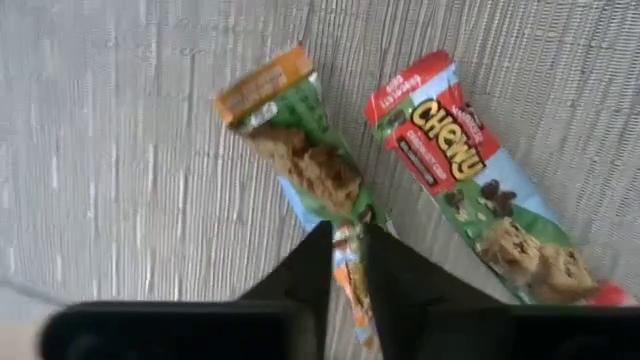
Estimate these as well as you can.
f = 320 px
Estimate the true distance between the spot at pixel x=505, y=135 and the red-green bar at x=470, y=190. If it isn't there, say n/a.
32 millimeters.
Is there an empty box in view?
No.
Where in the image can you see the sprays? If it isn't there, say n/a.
n/a
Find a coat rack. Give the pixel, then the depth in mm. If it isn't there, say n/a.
n/a
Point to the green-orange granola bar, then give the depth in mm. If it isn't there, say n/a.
x=299, y=150, 121 millimeters
